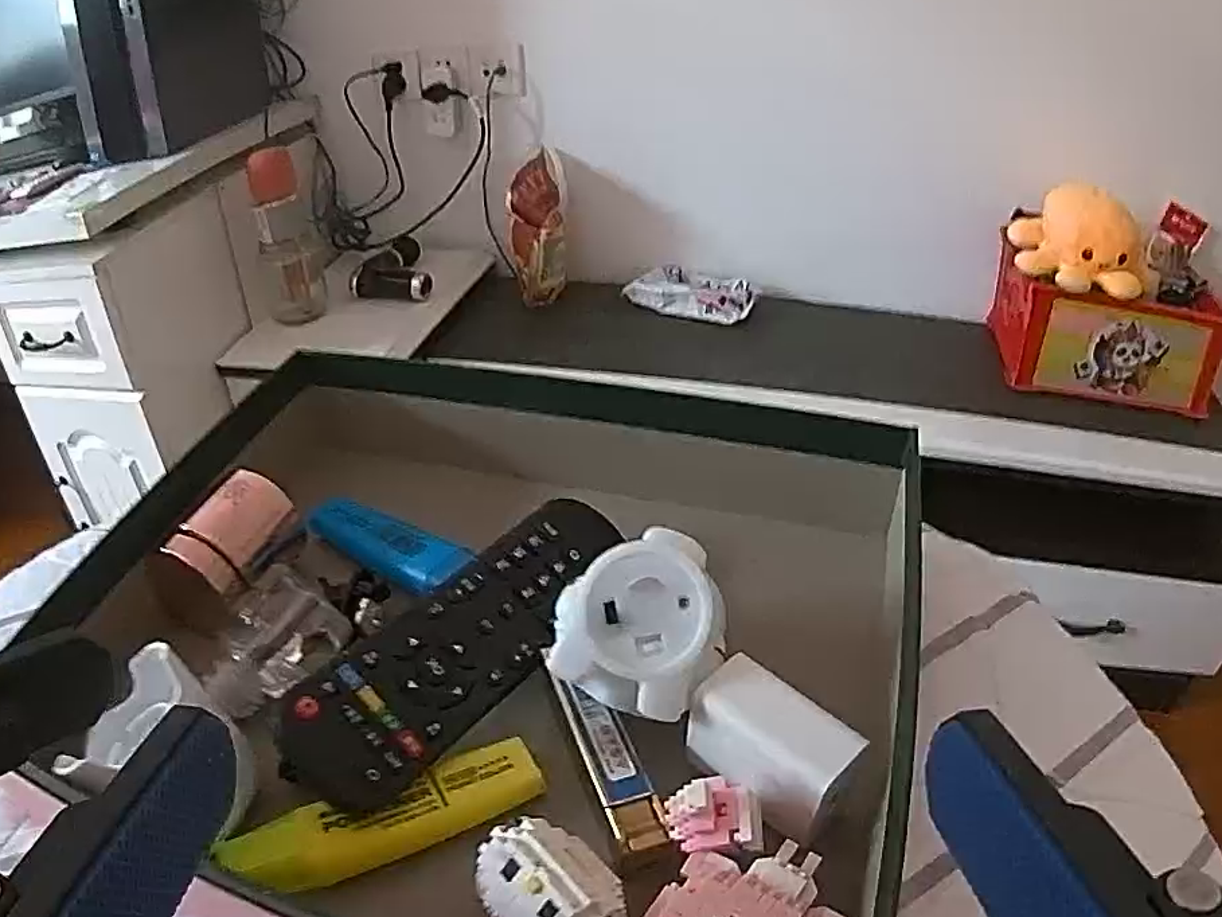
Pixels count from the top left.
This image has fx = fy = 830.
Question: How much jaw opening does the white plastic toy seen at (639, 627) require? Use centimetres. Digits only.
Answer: 4.7

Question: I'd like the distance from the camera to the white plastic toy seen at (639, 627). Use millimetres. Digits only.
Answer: 231

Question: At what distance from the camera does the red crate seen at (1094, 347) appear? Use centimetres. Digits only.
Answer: 92.6

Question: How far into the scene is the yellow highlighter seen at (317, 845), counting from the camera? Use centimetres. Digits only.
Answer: 21.6

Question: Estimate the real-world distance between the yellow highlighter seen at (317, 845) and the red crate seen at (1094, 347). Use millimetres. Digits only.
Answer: 1076

